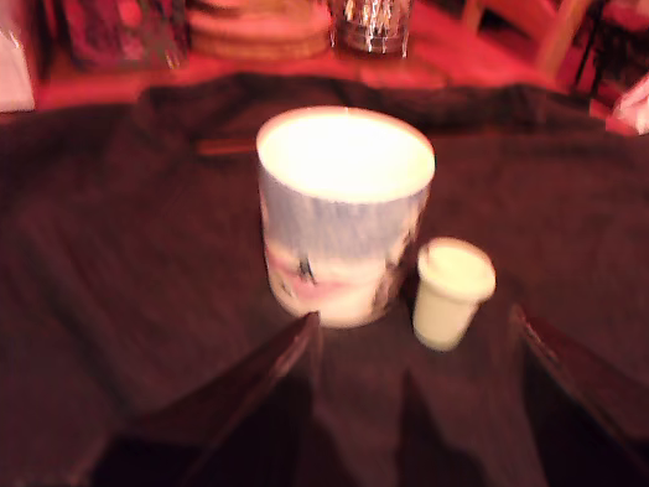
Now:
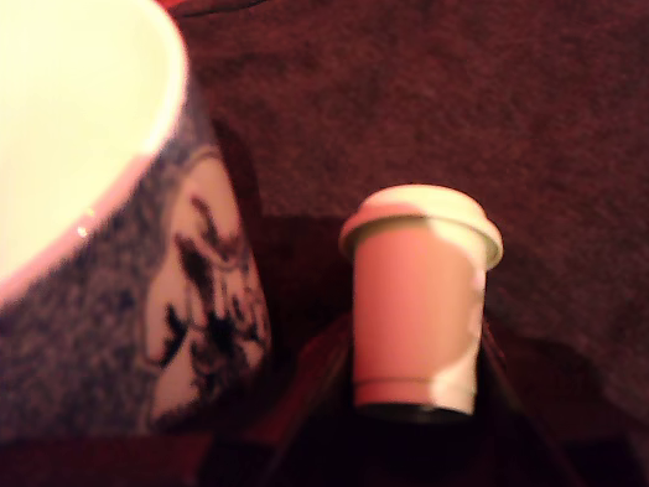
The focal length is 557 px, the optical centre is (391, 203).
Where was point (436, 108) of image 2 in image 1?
[489, 220]
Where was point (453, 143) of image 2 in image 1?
[494, 235]
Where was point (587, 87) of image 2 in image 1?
[563, 231]
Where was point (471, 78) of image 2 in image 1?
[508, 212]
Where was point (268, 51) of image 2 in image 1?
hidden
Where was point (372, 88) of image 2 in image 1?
[459, 203]
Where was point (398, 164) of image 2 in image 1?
[466, 236]
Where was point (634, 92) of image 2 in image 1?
[585, 239]
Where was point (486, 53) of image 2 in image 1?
[518, 205]
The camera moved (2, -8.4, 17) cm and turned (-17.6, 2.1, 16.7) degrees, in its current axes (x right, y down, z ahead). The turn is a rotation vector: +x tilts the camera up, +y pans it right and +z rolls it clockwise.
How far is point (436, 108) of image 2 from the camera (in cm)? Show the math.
Match in image 1: (489, 220)
Lens distortion: small
Without the rotation = (489, 220) rotated by (17.6, -2.1, -16.7) degrees = (447, 20)
Disparity in y = 20 - 108 = -88 px
Pixels from centre = 20 - 203 = -183 px
Depth = (focal length · move down - pixels from centre · move ahead) / disparity = (557 · (-8.4) - (-183) · 17) / (-88) = (-4678.8 - (-3111)) / (-88) = -1567.8 / (-88) = 17.8 cm
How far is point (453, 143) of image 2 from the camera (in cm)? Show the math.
Match in image 1: (494, 235)
Lens distortion: small
Without the rotation = (494, 235) rotated by (17.6, -2.1, -16.7) degrees = (456, 34)
Disparity in y = 34 - 143 = -109 px
Pixels from centre = 34 - 203 = -169 px
Depth = (focal length · move down - pixels from centre · move ahead) / disparity = (557 · (-8.4) - (-169) · 17) / (-109) = (-4678.8 - (-2873)) / (-109) = -1805.8 / (-109) = 16.6 cm
